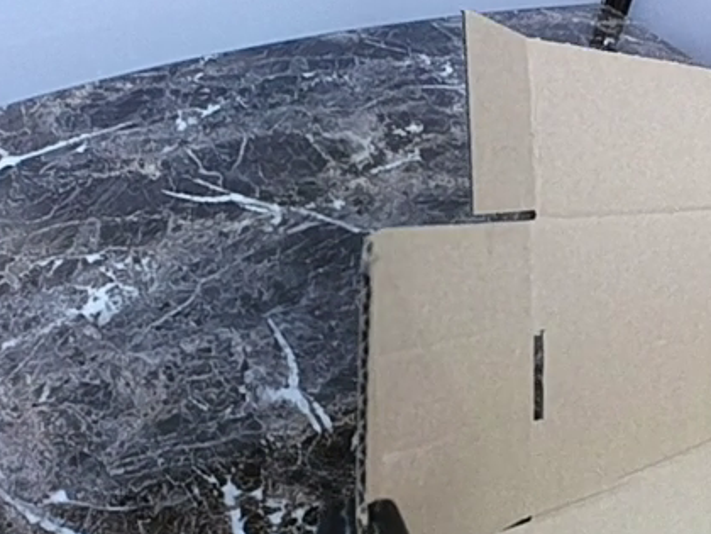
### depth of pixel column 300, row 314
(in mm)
Estimated at 309 mm.

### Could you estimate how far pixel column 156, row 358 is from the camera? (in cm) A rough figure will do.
28 cm.

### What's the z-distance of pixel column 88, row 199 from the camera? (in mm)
I'd estimate 351 mm.

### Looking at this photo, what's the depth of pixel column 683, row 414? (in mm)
Somewhere near 198 mm.

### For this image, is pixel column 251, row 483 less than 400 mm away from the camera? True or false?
true

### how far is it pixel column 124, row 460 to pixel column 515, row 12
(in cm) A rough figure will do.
Just about 62 cm.

